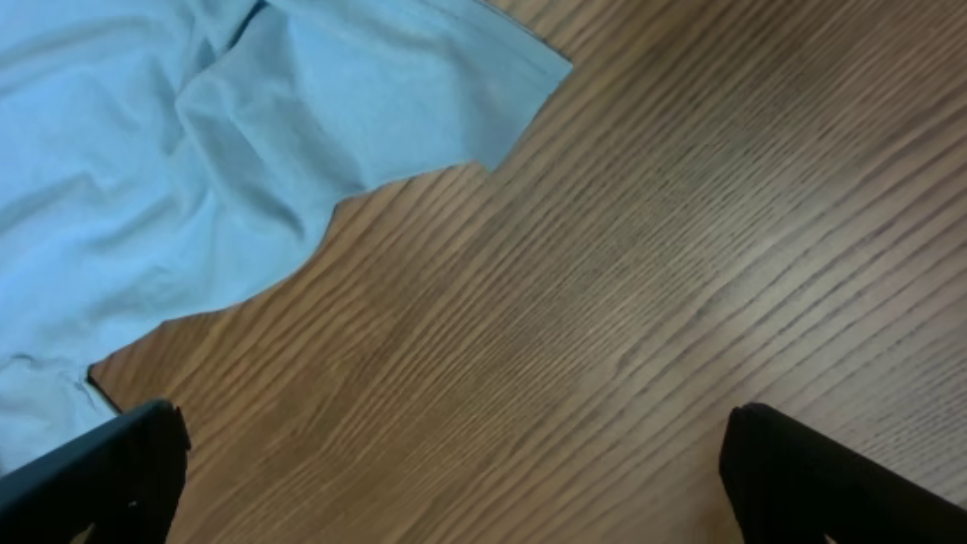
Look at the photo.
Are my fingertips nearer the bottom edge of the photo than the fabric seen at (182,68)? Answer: Yes.
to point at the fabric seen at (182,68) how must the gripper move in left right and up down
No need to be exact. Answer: Shift it 12 cm to the left and 3 cm up.
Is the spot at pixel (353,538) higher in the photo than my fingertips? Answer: No.
